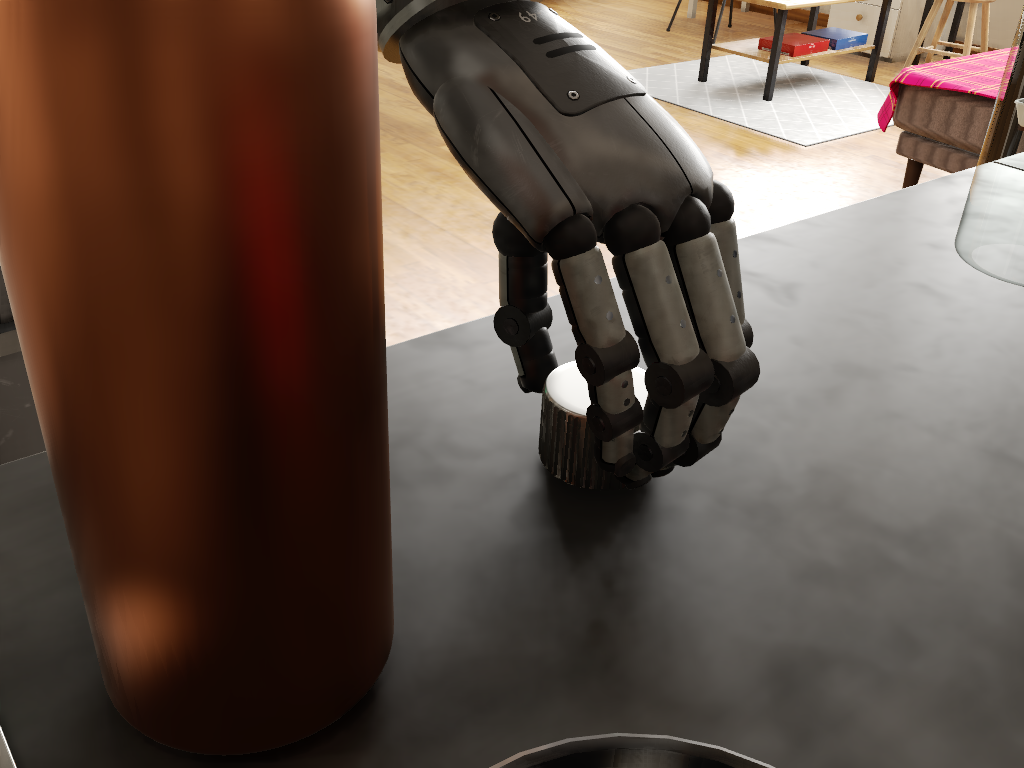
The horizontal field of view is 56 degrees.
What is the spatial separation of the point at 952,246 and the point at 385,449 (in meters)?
0.385

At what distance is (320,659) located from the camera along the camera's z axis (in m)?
0.202

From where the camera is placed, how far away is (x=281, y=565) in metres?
0.184

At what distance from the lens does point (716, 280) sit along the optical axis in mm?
245

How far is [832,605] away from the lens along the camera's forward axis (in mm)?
258

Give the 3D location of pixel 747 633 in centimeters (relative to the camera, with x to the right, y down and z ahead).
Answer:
(6.0, 6.4, 24.8)

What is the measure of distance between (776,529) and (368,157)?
177mm

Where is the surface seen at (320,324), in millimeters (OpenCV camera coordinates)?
(-33, -10, 167)

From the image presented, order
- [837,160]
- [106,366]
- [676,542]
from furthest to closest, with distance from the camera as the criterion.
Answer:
[837,160]
[676,542]
[106,366]

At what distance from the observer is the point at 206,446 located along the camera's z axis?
0.166 metres

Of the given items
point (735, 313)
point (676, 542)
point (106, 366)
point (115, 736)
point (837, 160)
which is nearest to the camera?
point (106, 366)

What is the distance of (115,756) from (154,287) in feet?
0.380

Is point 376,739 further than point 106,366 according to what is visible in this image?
Yes

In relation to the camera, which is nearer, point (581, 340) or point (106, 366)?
point (106, 366)

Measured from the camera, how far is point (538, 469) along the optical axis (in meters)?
0.306

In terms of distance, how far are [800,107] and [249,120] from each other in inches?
179.24

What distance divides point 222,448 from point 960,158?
127.65 inches

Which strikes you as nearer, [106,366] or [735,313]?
[106,366]

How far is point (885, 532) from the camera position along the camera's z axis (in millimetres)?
286

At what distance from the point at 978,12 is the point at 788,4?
6.200 ft

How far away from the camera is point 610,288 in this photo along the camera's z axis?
0.233 m

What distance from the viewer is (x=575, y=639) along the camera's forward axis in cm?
24.4

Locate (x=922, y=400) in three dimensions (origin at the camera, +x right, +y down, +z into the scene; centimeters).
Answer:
(15.0, 0.6, 35.3)
